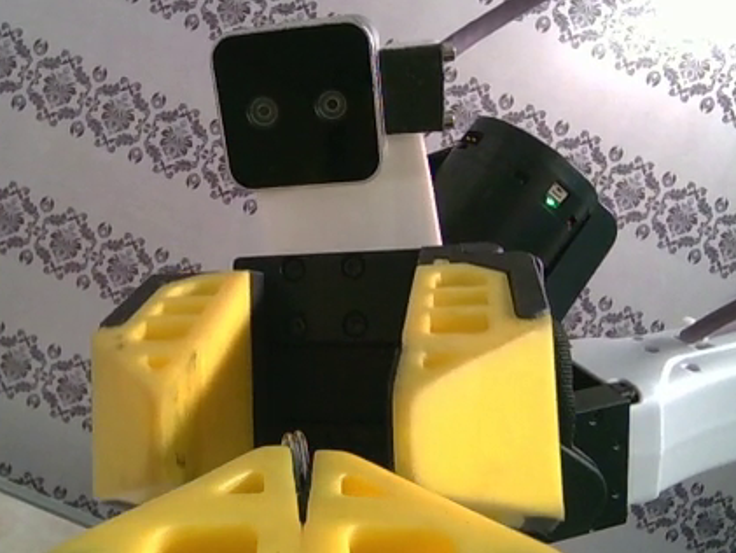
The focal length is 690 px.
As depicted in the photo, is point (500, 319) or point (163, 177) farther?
point (163, 177)

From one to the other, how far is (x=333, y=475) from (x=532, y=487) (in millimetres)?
45

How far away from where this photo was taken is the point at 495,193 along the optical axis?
0.25m

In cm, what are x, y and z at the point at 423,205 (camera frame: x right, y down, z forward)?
(1.5, -2.0, 19.0)

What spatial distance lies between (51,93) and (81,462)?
0.36 m

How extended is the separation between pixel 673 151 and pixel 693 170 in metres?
0.03

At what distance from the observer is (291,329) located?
184mm

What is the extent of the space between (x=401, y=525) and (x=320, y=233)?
12.6 cm

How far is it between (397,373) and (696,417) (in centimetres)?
24.2

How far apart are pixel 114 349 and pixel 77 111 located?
22.11 inches

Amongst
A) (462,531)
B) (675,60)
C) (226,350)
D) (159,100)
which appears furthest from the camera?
(675,60)

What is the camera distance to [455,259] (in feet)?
0.53

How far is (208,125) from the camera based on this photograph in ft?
2.06

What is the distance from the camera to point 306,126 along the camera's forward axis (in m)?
0.18

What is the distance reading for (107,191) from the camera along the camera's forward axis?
63.0 centimetres

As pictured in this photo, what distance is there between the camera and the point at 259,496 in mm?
79

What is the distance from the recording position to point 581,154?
67.6cm

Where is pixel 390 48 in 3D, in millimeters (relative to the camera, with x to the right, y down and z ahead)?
(6, -59, 176)

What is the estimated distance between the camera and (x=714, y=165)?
0.69 metres

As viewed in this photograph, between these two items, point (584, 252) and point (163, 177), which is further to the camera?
point (163, 177)

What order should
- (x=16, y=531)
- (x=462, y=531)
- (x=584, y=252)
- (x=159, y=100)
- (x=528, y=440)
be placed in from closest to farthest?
(x=462, y=531)
(x=528, y=440)
(x=584, y=252)
(x=16, y=531)
(x=159, y=100)

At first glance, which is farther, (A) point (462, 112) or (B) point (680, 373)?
(A) point (462, 112)

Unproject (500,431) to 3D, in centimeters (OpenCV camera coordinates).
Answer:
(2.1, 2.4, 11.3)
